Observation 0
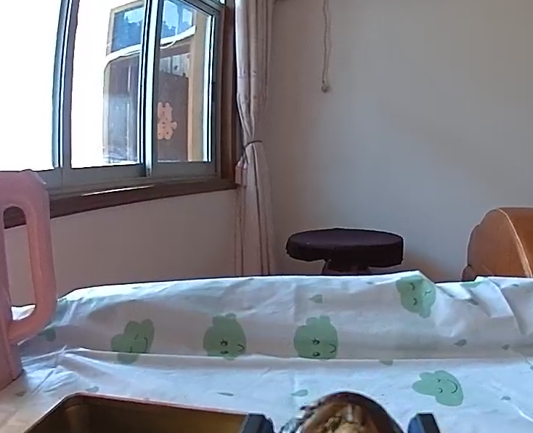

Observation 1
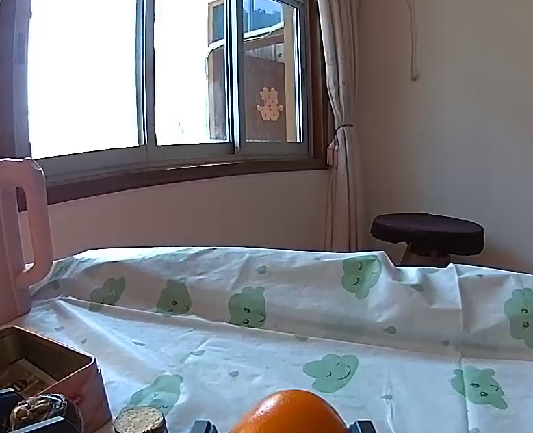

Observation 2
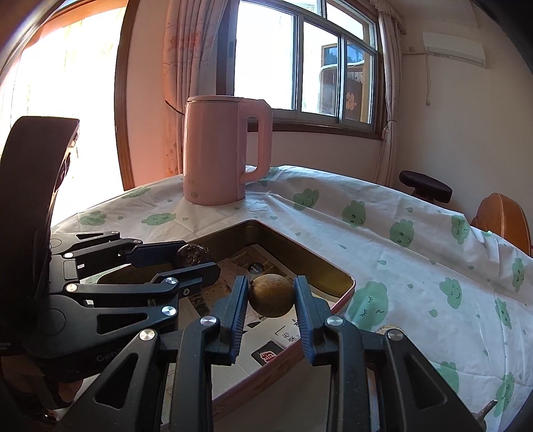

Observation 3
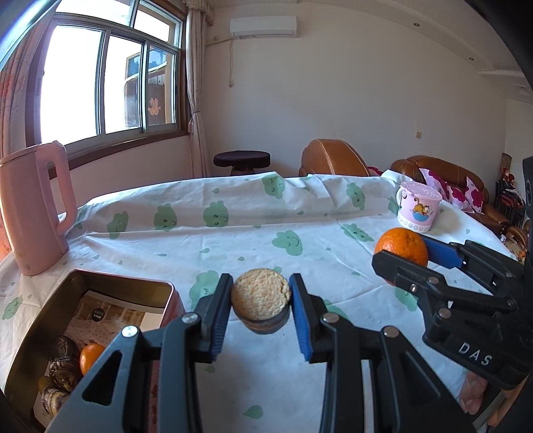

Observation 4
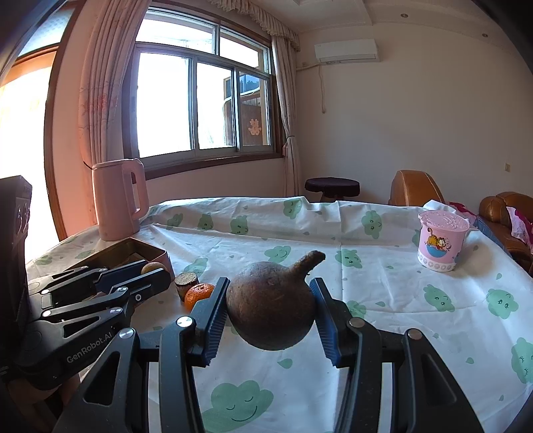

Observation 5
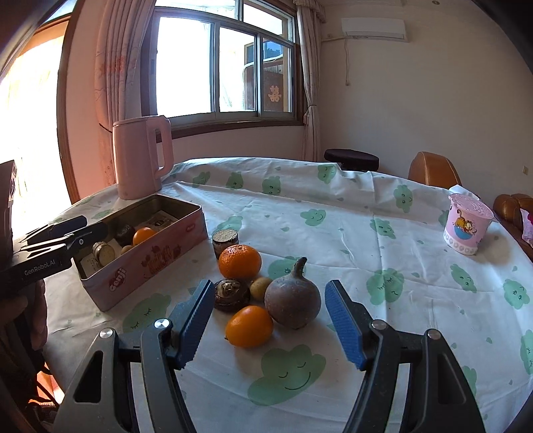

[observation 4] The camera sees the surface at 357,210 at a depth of 41cm.
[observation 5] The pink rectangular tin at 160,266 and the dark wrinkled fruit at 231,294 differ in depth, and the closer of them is the dark wrinkled fruit.
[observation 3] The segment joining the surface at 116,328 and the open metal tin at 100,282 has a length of 5cm.
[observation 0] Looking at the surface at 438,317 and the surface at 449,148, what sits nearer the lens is the surface at 438,317.
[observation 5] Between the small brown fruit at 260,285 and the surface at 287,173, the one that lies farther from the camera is the surface at 287,173.
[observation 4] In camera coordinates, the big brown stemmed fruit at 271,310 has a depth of 8cm.
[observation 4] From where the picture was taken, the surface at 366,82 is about 175cm away.
